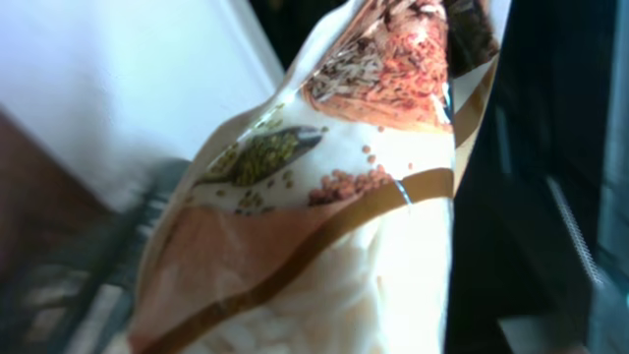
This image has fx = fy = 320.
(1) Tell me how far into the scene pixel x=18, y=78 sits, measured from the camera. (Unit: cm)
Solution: about 43 cm
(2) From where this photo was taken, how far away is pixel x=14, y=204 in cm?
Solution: about 42 cm
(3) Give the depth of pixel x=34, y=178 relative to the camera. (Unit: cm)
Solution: about 46 cm
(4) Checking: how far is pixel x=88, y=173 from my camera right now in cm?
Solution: about 51 cm
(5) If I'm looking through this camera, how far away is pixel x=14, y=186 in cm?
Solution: about 43 cm
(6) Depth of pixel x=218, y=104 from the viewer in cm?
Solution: about 44 cm
